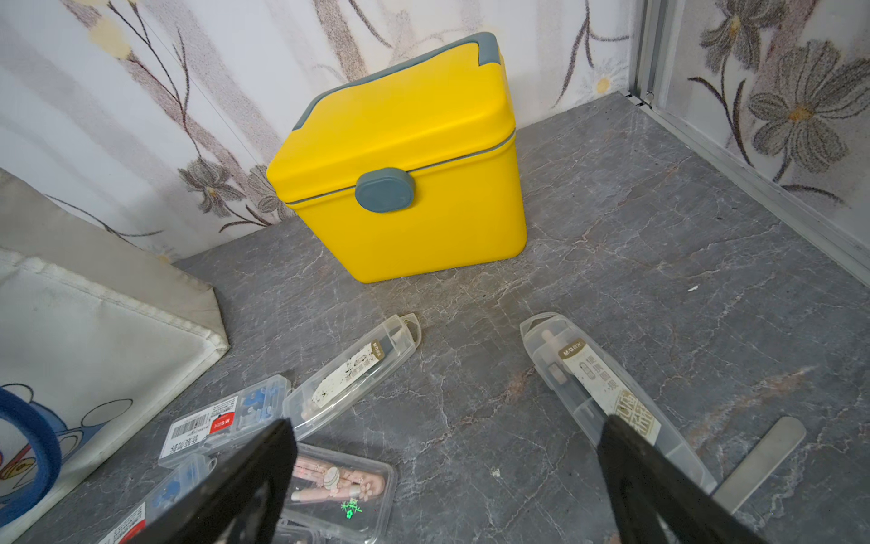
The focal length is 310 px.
Suppose you trimmed away the right half of the picture. Would most of the labelled case at 578,369 remain?
no
Which way, right or left, should the robot turn its wrist to bring the labelled case at 578,369 to the middle of the picture?
right
